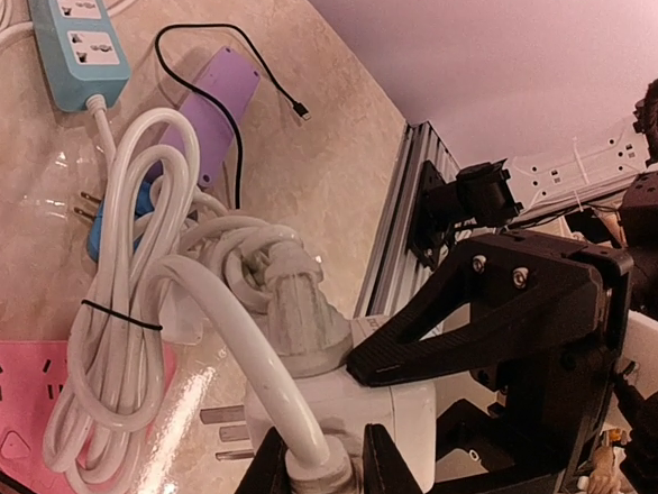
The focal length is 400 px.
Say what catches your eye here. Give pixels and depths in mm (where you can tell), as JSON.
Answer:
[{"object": "white adapter socket", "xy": [408, 419], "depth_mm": 109}, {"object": "white plug", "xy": [321, 485], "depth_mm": 77}, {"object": "purple strip", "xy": [225, 97], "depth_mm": 328}, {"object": "blue strip", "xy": [78, 37], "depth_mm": 204}, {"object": "coiled white cable", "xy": [118, 356]}, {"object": "thick white cable", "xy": [239, 334]}]

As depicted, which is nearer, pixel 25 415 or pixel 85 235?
pixel 25 415

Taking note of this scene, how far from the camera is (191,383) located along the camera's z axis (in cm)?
26.1

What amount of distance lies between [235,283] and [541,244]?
113 millimetres

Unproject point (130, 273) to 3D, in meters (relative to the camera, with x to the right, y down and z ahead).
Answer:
(-0.086, 0.012, 0.158)

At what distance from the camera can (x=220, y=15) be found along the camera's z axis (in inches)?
14.99

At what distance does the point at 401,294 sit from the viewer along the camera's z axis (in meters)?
0.490

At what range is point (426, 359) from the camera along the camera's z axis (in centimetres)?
10.6

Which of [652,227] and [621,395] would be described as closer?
[621,395]

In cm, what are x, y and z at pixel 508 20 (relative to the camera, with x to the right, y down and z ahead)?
(28.7, -35.9, 51.7)

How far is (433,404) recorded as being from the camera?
11.3 cm

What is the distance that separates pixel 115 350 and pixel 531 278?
16.1cm

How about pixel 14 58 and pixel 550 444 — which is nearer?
pixel 550 444

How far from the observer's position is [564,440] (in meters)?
0.125

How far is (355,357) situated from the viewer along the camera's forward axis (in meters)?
0.115

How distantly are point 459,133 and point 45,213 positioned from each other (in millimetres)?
690

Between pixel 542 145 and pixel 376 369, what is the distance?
2.415ft

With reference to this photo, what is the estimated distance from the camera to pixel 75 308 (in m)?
0.214
